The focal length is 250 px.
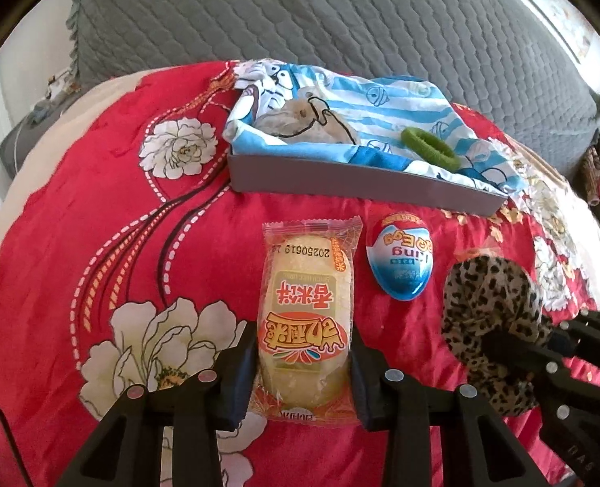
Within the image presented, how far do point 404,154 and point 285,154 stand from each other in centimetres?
16.8

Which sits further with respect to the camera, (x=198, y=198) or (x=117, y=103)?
(x=117, y=103)

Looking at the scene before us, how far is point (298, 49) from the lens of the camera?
1.452 feet

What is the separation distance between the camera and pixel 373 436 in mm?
111

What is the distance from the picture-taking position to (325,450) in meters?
0.10

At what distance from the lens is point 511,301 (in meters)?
0.09

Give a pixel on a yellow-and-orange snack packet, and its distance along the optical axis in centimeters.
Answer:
(305, 322), 9.6 centimeters

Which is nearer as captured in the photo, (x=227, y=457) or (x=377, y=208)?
(x=227, y=457)

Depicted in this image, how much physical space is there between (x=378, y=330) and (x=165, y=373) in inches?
5.47

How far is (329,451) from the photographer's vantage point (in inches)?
4.11

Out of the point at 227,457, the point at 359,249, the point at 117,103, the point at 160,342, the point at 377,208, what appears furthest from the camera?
the point at 117,103

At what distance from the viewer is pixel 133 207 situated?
0.17 meters

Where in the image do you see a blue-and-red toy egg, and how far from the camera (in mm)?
(400, 262), 150 mm

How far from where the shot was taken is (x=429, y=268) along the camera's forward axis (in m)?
0.15

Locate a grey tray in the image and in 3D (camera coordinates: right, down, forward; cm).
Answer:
(348, 181), at (4.0, -5.3, 20.3)

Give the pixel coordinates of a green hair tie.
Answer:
[431,147]

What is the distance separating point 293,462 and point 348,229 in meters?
0.13

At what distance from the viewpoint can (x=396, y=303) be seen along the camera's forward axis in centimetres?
16.3

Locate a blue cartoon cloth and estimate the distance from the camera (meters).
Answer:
(388, 104), 0.326 meters

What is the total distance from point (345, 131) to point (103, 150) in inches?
9.89

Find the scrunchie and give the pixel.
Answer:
(489, 306)

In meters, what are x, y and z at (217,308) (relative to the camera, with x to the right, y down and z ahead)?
(-0.054, 0.042, 0.153)

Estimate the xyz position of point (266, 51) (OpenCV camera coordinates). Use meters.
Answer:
(-0.077, -0.439, 0.438)
